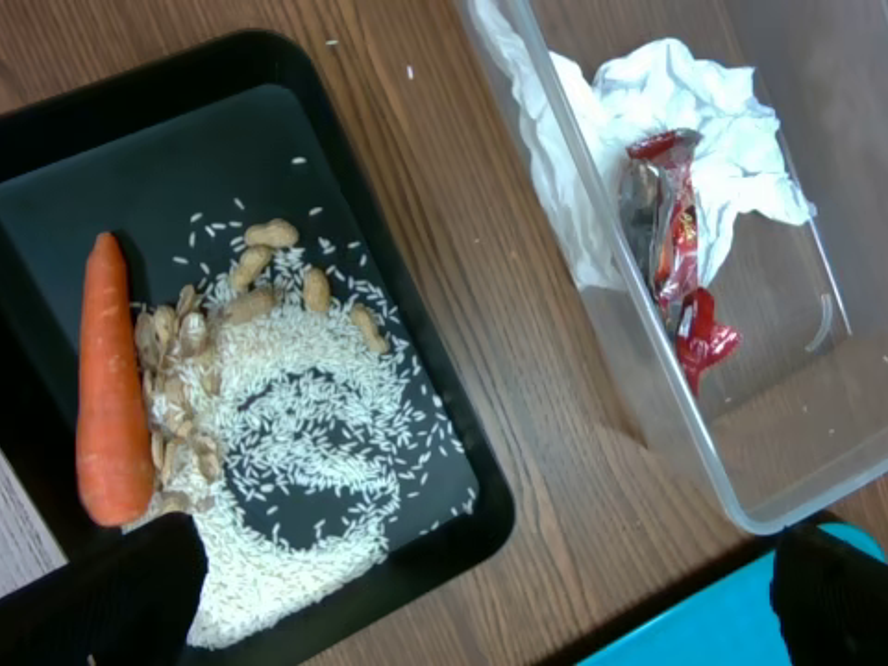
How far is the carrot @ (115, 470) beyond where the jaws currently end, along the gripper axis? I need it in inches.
5.6 inches.
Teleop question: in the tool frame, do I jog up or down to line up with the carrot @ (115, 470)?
Down.
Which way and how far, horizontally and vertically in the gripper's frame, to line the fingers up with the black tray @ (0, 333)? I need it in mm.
226 millimeters left, then 48 millimeters down.
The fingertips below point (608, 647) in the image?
No.
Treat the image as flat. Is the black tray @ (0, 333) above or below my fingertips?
Above.
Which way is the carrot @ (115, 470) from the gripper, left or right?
Left.
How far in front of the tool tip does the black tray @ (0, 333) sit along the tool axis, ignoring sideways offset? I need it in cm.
17.5 centimeters.
